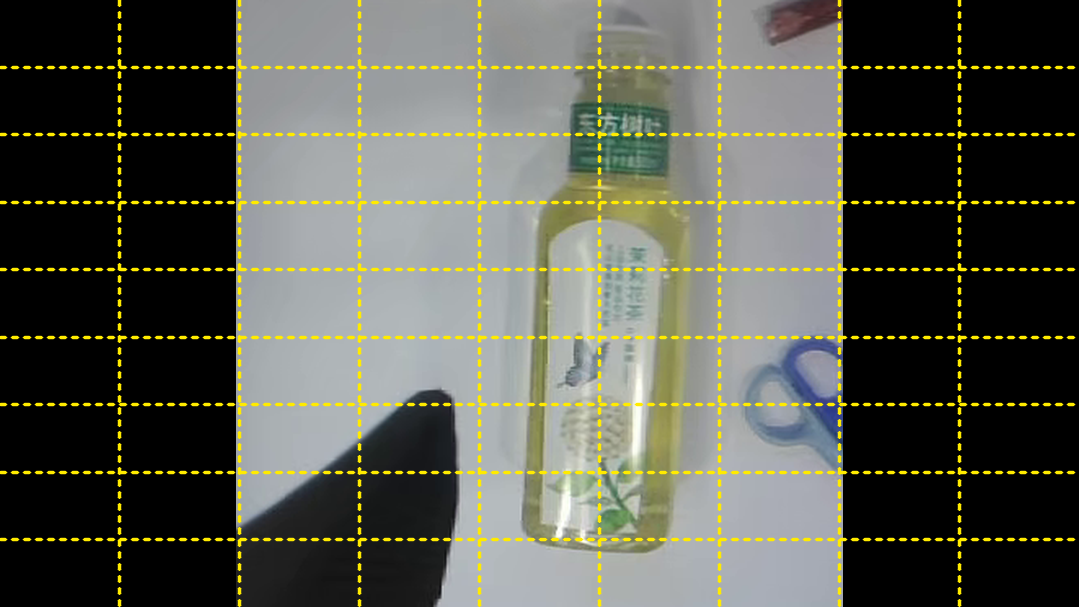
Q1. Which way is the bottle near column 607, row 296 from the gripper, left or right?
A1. Left

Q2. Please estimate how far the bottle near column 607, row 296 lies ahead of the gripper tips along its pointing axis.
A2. 17 cm

